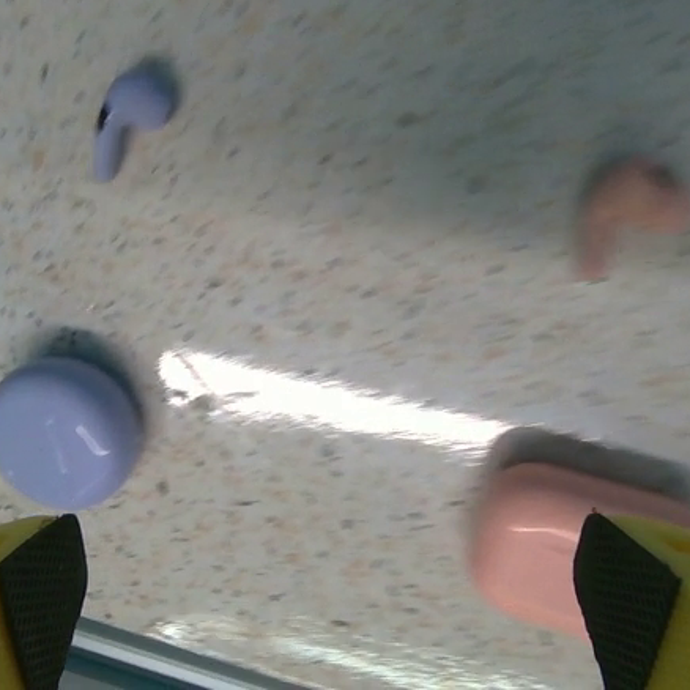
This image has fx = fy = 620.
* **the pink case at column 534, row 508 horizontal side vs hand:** right
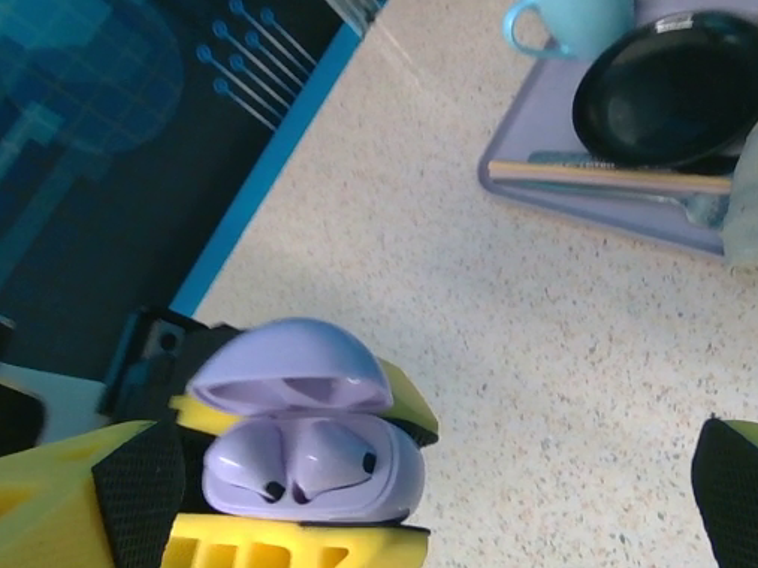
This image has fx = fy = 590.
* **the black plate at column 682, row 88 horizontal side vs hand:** right
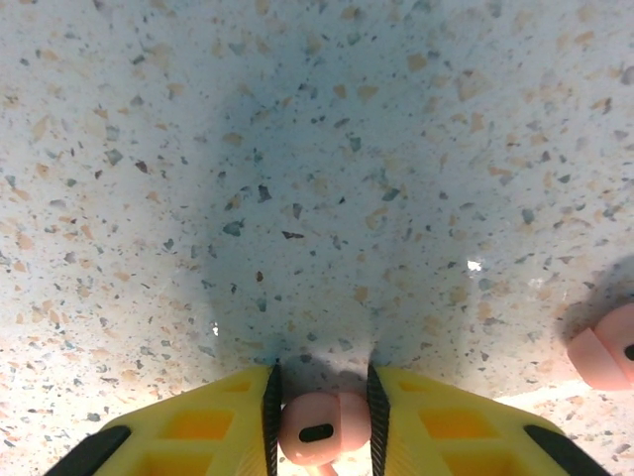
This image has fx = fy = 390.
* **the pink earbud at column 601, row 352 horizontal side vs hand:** right
